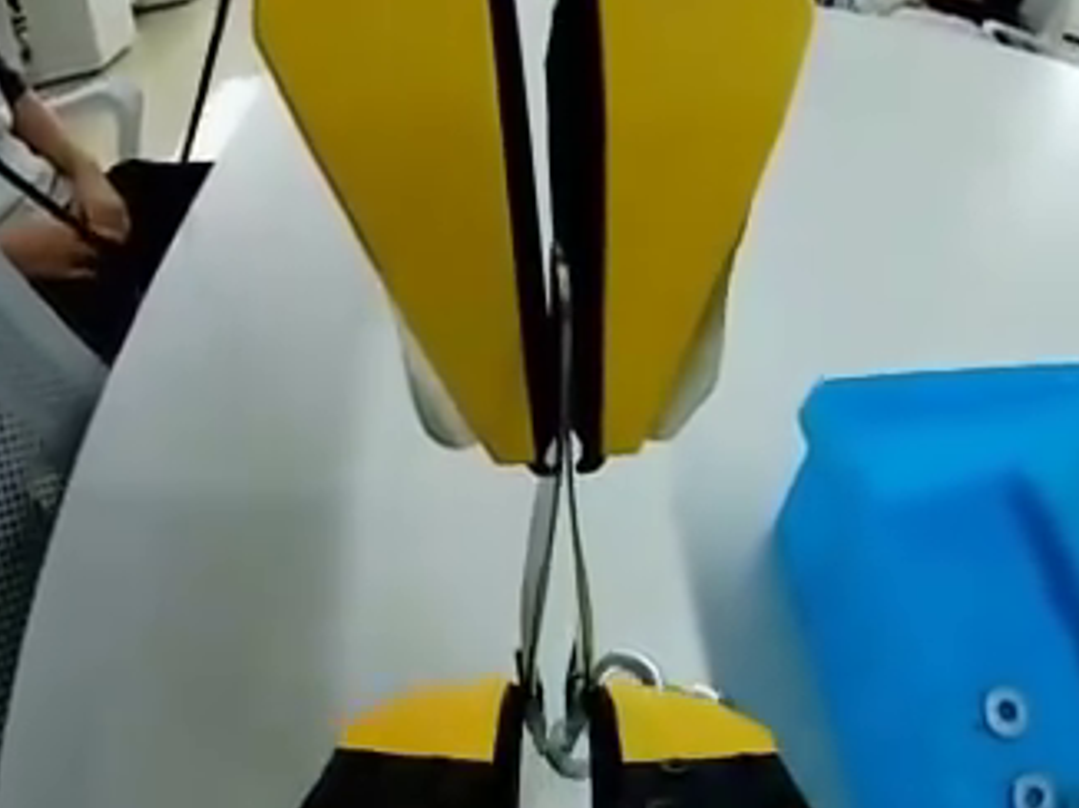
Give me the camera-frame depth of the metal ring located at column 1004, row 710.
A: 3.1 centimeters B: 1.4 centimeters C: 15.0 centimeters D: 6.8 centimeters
C
